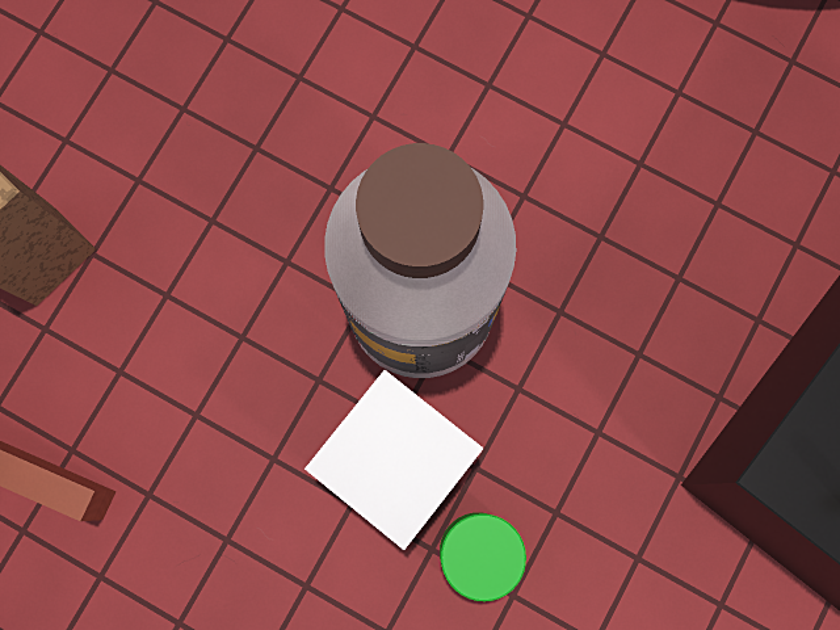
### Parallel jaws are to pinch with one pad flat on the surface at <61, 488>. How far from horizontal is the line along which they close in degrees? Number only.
90

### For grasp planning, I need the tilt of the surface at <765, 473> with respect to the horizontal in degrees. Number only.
0

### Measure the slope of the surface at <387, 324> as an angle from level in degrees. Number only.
64

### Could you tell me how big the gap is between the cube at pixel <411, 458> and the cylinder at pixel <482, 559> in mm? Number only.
8

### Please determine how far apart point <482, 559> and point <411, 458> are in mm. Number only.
39

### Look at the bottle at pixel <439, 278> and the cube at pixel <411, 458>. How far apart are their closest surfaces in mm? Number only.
4

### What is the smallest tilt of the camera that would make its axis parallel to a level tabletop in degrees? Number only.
80

